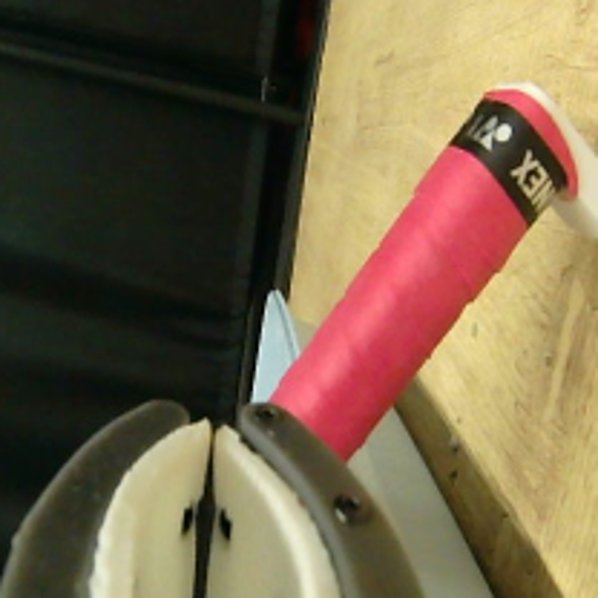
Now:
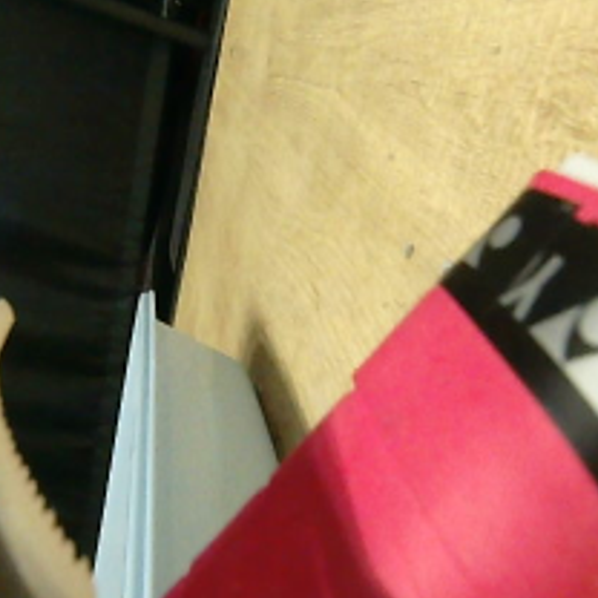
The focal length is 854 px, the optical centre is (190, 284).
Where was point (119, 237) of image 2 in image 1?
[228, 294]
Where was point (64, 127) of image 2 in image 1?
[187, 199]
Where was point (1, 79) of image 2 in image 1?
[134, 162]
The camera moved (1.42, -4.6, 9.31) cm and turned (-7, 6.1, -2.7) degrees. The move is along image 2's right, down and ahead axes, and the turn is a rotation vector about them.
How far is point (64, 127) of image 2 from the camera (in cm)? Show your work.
Match in image 1: (187, 199)
Lens distortion: small
Without the rotation = (187, 199) rotated by (7, -6.1, 2.7) degrees = (101, 89)
Disparity in y = 89 − 127 = -38 px
Pixels from centre = 89 − 284 = -195 px
Depth = (focal length × move down − pixels from centre × move ahead) / disparity = (854 × (-4.6) − (-195) × 9.31) / (-38) = (-3928.4 − (-1815.45)) / (-38) = -2112.95 / (-38) = 55.6 cm
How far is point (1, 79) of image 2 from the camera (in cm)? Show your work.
Match in image 1: (134, 162)
Lens distortion: small
Without the rotation = (134, 162) rotated by (7, -6.1, 2.7) degrees = (48, 46)
Disparity in x = 48 − 1 = 47 px
Pixels from centre = 48 − 190 = -142 px
Depth = (focal length × move right − pixels from centre × move ahead) / disparity = (854 × 1.42 − (-142) × 9.31) / 47 = (1212.68 − (-1322.02)) / 47 = 2534.7 / 47 = 53.9 cm
